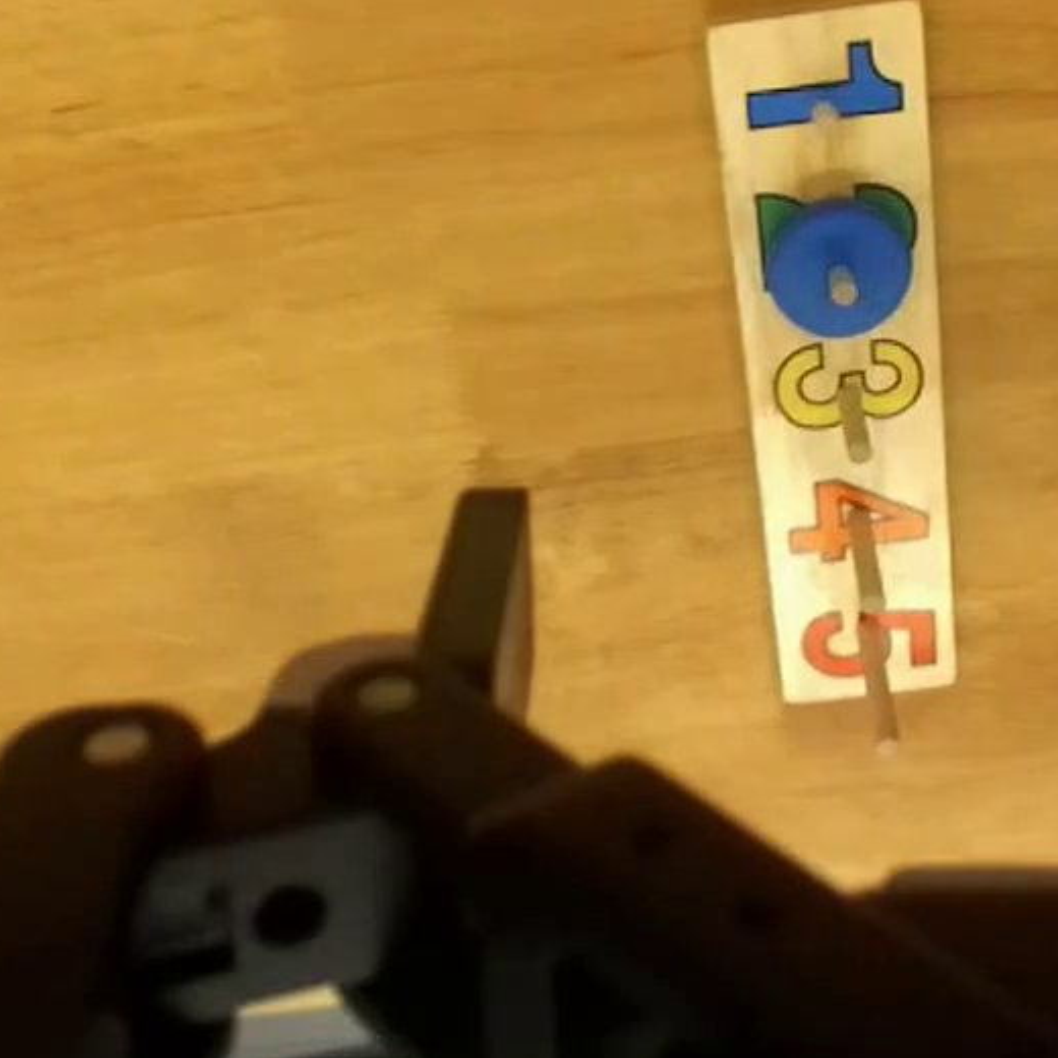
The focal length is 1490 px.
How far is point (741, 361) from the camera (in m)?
0.43
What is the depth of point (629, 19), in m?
0.38
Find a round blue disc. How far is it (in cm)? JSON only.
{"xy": [837, 251], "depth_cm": 39.2}
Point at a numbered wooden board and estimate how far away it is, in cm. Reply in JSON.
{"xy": [818, 72], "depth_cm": 37.9}
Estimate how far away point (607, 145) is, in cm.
39.6
